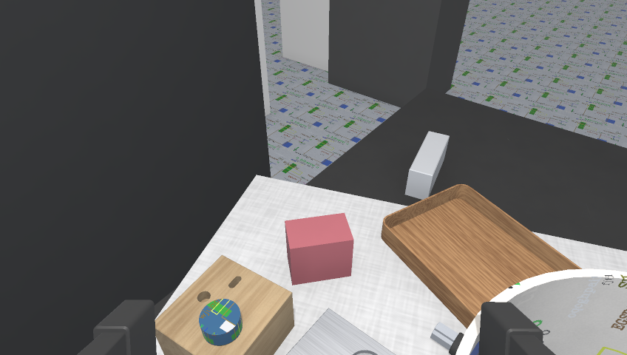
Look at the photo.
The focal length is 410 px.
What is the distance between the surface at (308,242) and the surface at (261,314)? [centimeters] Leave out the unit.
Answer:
7
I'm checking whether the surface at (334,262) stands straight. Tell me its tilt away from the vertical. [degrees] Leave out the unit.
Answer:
0
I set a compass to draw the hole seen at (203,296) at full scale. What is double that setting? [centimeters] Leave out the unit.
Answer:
1
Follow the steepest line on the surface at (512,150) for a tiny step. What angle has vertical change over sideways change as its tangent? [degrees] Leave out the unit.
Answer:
0
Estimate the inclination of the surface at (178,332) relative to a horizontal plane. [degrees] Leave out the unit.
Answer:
0
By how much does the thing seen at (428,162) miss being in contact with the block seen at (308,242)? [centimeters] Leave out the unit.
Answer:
10
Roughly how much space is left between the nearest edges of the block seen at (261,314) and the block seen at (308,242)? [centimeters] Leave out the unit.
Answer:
3
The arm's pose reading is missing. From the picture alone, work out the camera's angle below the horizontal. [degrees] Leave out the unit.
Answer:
39
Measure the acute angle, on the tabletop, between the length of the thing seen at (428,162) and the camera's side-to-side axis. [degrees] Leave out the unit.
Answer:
64
